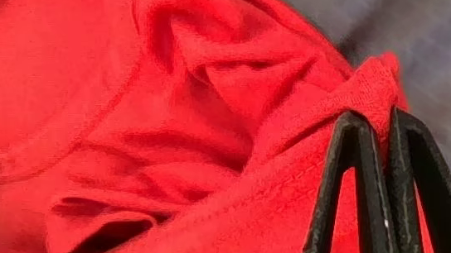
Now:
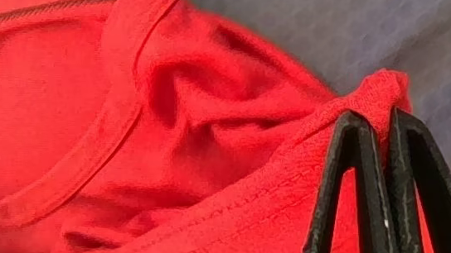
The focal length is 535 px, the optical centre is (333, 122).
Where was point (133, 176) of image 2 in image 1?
[135, 121]
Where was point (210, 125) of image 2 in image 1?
[206, 67]
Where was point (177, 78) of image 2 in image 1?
[175, 23]
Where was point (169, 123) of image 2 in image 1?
[168, 68]
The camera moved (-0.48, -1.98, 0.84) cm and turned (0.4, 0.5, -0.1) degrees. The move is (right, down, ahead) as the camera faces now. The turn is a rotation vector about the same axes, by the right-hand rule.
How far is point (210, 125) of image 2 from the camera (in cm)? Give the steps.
Same point in image 1: (206, 67)
Lens distortion: small
Corrected for the turn = (206, 67) rotated by (-0.4, -0.5, 0.1) degrees = (201, 70)
Shift in y = 70 − 125 = -55 px
Pixels from centre = 70 − 122 = -52 px
Depth = (focal length × move down − pixels from centre × move ahead) ÷ shift = (535 × (-1.98) − (-52) × 0.84) ÷ (-55) = (-1059.3 − (-43.68)) ÷ (-55) = -1015.62 ÷ (-55) = 18.5 cm
